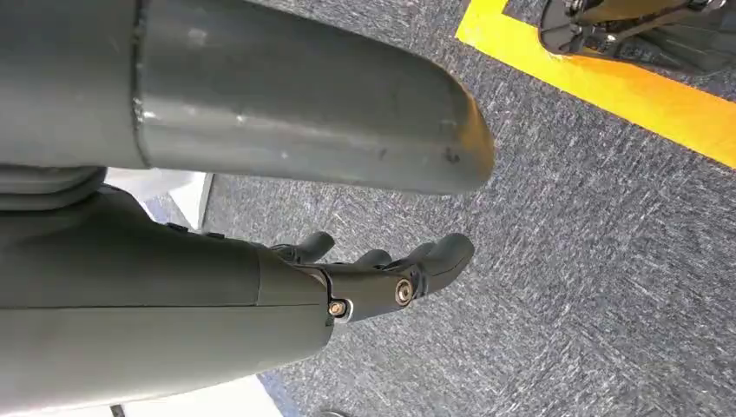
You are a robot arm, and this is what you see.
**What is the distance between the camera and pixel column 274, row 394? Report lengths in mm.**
1226 mm.

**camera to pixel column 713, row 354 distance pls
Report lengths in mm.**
482 mm.

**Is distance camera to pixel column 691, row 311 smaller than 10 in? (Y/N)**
N.

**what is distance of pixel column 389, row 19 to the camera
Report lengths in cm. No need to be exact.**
74 cm.

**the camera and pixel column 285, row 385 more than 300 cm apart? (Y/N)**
N.

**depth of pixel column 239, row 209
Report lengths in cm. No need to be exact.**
120 cm.

